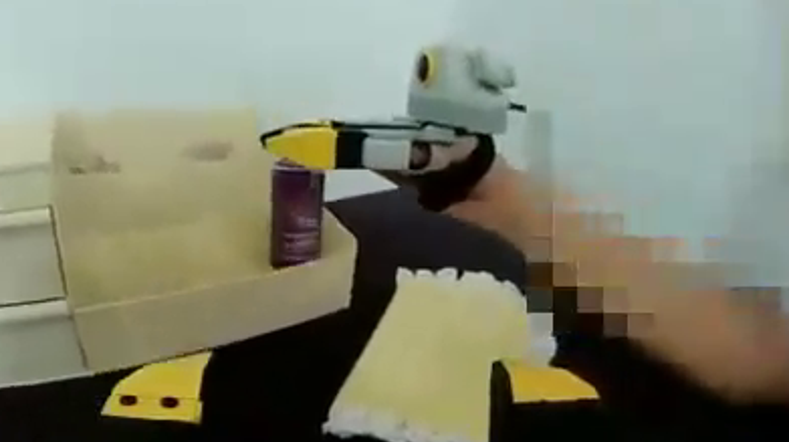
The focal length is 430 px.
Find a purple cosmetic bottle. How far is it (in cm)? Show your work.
Position in the image: (293, 216)
Edges: (271, 214), (321, 214)
Size in the image = 321 - 271 = 50 px
Physical size: about 3.8 cm
Distance from the camera = focal length * physical size / size in the image = 430 * 3.8 / 50 = 32.7 cm
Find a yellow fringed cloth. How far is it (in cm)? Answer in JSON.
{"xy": [434, 362], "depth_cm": 25.5}
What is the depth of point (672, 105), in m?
0.421
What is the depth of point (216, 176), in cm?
38.4
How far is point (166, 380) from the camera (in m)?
0.086
